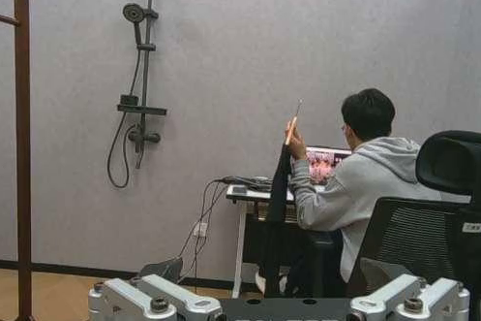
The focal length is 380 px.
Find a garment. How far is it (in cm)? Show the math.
Position in the image: (379, 170)
Edge pixels: (311, 229), (416, 144)
Size in the image = √((416 - 311)² + (229 - 144)²) = 135 px
Actual size ≈ 48.4 cm
Distance from the camera = focal length × actual size / size in the image = 380 × 48.4 / 135 = 136.2 cm
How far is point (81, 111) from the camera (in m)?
2.359
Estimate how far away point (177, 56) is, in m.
2.308
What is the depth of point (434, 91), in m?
2.332
